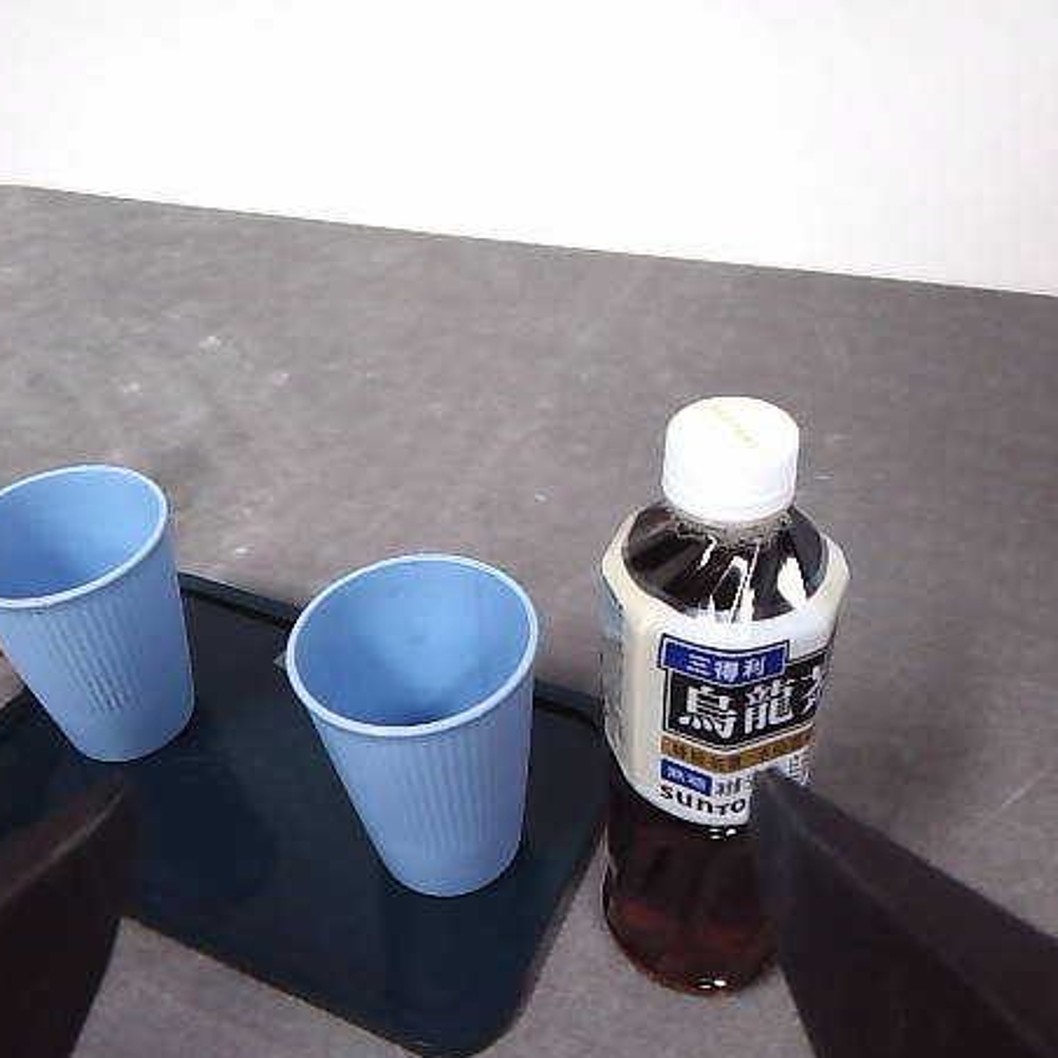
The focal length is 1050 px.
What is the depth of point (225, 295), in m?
0.780
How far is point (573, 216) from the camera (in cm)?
76.6
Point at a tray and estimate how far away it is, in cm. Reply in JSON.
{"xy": [262, 888], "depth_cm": 39.8}
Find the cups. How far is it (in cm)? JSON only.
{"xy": [78, 596], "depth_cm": 37.7}
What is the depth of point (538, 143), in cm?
74.3
